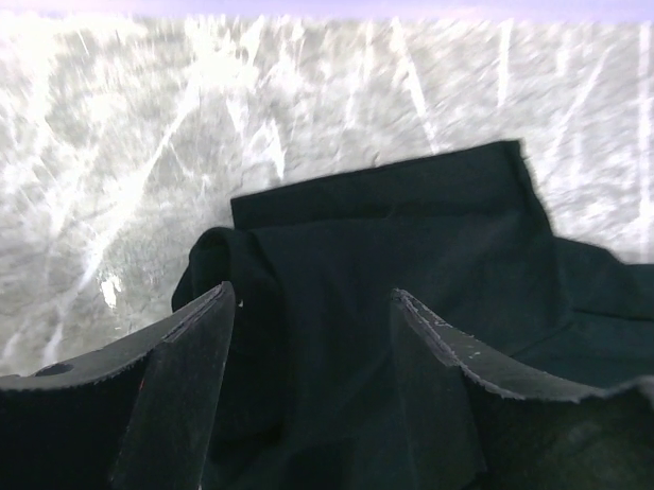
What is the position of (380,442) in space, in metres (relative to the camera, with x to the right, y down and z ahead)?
(0.029, 0.109, 0.226)

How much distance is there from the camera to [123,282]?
198mm

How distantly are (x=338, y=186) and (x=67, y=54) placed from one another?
5.76 inches

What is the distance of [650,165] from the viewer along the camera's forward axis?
0.337 m

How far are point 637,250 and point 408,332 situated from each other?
1.003 ft

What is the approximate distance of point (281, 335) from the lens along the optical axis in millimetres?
194

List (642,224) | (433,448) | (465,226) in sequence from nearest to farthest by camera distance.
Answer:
(433,448) < (465,226) < (642,224)

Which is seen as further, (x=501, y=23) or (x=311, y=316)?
(x=501, y=23)

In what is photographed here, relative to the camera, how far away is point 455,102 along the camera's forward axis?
0.272 m

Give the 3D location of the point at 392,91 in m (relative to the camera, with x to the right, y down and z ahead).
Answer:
(0.040, -0.094, 0.255)

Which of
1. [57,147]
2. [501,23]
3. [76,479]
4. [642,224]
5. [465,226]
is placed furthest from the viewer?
[642,224]

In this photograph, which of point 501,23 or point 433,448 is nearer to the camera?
point 433,448

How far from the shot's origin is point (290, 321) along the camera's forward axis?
7.66 inches

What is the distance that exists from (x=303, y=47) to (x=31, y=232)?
16.9 cm

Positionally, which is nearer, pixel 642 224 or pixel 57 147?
pixel 57 147

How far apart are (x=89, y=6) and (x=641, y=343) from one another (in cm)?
40.6

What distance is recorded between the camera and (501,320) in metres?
0.254

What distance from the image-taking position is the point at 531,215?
0.889 feet

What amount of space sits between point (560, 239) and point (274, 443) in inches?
8.89

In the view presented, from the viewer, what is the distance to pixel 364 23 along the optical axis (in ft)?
0.823

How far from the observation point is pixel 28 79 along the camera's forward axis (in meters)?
0.188

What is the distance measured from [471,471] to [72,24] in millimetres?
239

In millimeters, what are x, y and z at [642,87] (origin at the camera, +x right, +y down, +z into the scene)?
(260, -130, 339)
